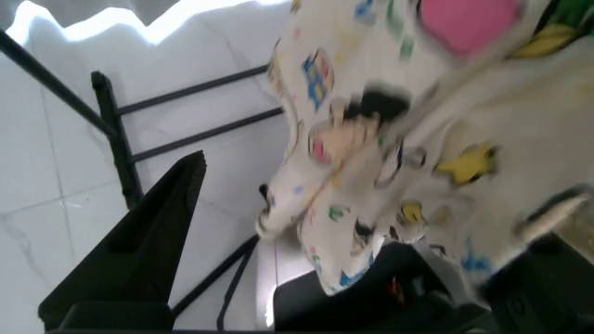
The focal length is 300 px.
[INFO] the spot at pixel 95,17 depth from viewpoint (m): 0.872
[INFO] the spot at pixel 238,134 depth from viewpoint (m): 0.844
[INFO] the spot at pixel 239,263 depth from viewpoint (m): 0.745
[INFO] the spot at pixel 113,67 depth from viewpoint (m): 0.848
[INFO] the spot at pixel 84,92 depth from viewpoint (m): 0.818
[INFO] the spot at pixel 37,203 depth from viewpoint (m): 0.723
